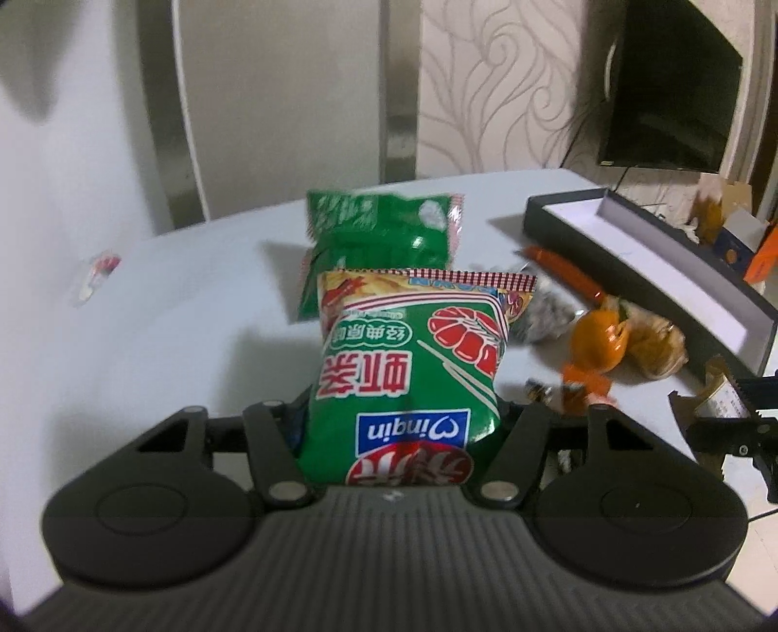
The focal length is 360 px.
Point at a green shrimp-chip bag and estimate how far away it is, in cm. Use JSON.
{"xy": [414, 360], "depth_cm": 10.0}
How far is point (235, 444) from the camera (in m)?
0.088
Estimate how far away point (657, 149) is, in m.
0.707
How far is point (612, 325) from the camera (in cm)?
21.1
